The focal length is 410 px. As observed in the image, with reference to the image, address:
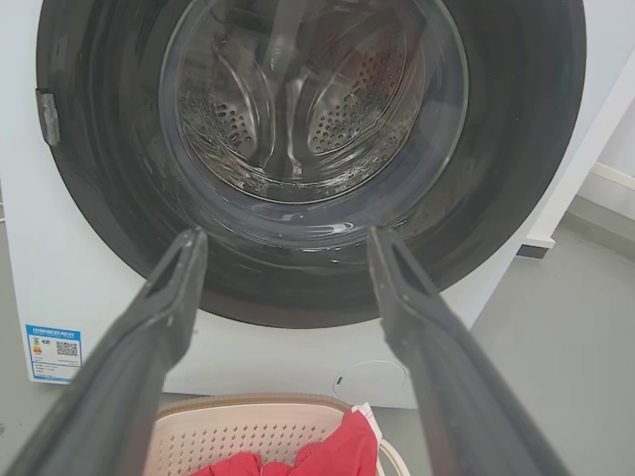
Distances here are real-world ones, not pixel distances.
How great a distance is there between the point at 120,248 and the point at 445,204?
35.3 cm

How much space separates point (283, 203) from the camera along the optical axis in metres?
0.52

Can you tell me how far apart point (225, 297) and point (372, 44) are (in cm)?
32.3

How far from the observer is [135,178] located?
40.6 centimetres

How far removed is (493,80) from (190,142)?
0.31 m

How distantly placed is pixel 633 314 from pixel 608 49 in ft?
3.62

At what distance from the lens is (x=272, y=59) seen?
427 mm

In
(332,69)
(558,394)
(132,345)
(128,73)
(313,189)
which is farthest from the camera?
(558,394)

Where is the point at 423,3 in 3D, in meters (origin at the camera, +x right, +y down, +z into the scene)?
(0.097, -0.216, 0.372)

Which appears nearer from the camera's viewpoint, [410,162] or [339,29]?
[339,29]

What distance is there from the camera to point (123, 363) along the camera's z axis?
70 mm

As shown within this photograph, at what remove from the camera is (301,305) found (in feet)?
1.61

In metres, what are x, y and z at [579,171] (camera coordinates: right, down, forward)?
(0.774, -0.195, 1.239)

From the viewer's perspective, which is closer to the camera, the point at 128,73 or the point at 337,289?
the point at 128,73

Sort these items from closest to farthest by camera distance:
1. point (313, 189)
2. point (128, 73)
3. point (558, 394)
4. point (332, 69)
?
point (128, 73)
point (332, 69)
point (313, 189)
point (558, 394)

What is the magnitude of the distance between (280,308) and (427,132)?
0.27 m

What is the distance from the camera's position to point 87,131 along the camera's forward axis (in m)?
0.36

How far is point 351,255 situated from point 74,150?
1.004 feet

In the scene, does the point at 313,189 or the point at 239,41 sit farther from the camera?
the point at 313,189

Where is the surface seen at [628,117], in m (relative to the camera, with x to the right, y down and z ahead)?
(1.237, -0.480, 1.647)

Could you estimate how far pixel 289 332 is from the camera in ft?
1.89

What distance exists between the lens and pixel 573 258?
1.44 meters

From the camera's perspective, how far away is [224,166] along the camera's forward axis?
0.48m
